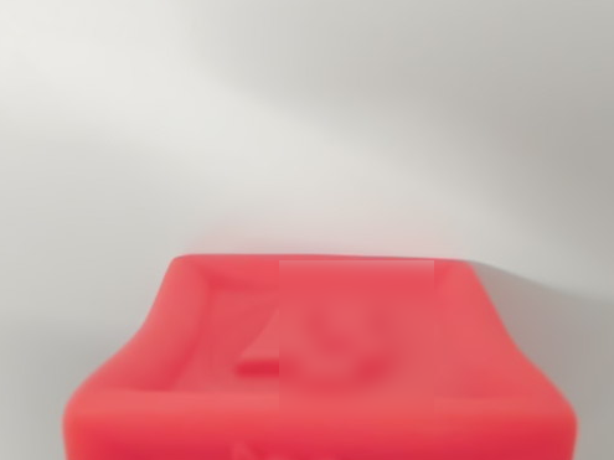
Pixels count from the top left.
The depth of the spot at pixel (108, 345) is 11.7 cm.
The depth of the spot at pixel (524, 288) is 11.2 cm.
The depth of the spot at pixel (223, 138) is 10.7 cm.
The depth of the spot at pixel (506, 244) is 11.0 cm.
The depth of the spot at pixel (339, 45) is 10.3 cm.
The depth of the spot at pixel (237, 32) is 10.3 cm.
